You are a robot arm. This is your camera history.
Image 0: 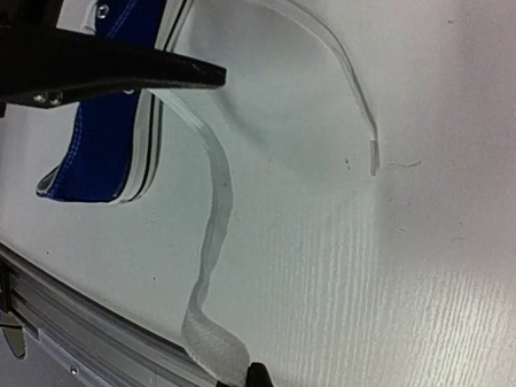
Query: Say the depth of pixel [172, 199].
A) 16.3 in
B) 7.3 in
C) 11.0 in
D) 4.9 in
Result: C) 11.0 in
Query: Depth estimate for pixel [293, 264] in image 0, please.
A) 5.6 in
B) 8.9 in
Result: B) 8.9 in
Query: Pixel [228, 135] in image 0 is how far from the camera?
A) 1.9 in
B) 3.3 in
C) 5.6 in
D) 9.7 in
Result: D) 9.7 in
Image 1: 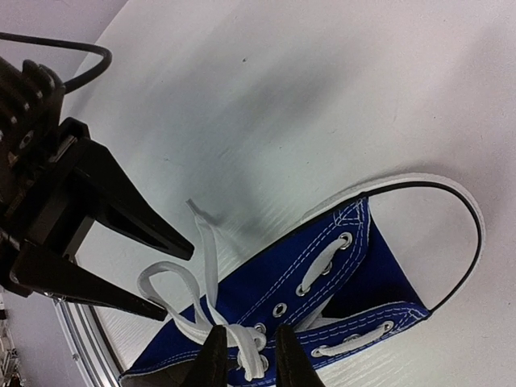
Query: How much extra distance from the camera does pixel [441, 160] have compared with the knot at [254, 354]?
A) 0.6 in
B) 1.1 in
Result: B) 1.1 in
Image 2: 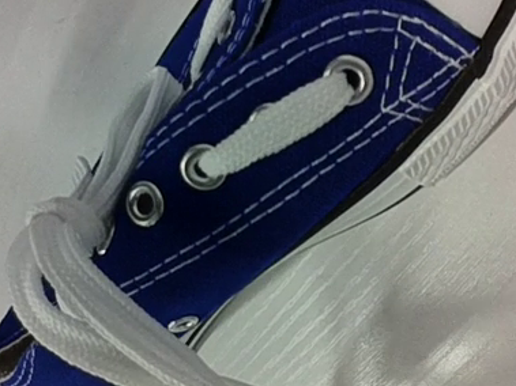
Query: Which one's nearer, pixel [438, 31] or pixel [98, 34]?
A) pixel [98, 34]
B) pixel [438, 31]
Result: B) pixel [438, 31]
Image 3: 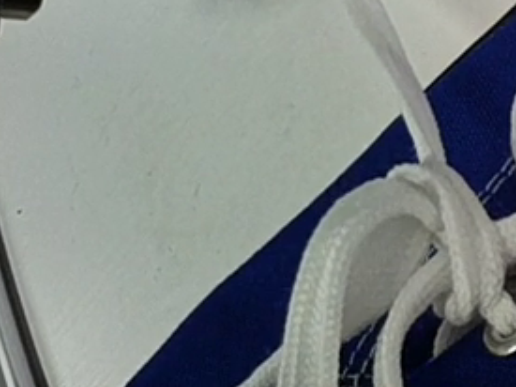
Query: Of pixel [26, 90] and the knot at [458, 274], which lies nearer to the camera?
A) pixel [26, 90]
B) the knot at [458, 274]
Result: B) the knot at [458, 274]
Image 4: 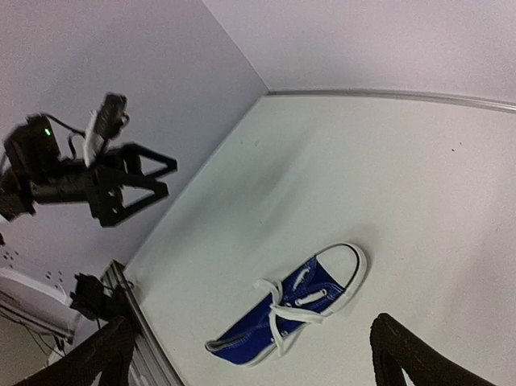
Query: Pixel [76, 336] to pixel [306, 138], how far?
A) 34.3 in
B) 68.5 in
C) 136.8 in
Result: A) 34.3 in
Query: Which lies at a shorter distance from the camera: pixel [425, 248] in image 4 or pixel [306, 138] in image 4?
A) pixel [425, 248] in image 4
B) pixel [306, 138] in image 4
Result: A) pixel [425, 248] in image 4
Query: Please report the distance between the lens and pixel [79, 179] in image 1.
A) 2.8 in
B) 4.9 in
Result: B) 4.9 in
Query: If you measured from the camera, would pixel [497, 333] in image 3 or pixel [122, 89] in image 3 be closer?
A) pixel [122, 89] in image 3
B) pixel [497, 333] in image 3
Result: B) pixel [497, 333] in image 3
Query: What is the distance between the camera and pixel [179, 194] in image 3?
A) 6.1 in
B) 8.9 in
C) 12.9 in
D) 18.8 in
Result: B) 8.9 in
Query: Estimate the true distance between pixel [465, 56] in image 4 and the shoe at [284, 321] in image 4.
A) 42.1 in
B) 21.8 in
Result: B) 21.8 in
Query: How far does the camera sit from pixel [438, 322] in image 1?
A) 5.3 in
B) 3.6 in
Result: A) 5.3 in
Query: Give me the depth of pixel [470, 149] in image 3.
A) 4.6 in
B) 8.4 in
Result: A) 4.6 in
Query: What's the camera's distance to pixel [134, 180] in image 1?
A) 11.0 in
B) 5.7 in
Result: A) 11.0 in
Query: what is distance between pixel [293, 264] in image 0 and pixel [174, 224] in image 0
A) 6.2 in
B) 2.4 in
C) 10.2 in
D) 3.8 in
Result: D) 3.8 in
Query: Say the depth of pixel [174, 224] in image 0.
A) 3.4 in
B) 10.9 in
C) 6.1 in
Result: B) 10.9 in
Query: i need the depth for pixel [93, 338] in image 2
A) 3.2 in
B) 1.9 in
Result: A) 3.2 in
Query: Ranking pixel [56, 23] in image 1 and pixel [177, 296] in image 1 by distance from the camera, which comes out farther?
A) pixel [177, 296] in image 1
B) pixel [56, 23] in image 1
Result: B) pixel [56, 23] in image 1
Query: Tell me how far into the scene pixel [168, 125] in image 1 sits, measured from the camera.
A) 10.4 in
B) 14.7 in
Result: A) 10.4 in
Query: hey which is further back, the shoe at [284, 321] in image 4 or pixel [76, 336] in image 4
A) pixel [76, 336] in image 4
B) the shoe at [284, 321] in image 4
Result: A) pixel [76, 336] in image 4
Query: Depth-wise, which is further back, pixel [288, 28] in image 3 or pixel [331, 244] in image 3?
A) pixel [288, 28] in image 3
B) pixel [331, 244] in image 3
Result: A) pixel [288, 28] in image 3
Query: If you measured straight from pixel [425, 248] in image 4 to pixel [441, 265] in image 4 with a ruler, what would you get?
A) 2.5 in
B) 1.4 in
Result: B) 1.4 in
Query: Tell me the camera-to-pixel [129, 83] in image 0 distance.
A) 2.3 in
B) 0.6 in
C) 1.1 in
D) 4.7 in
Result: D) 4.7 in
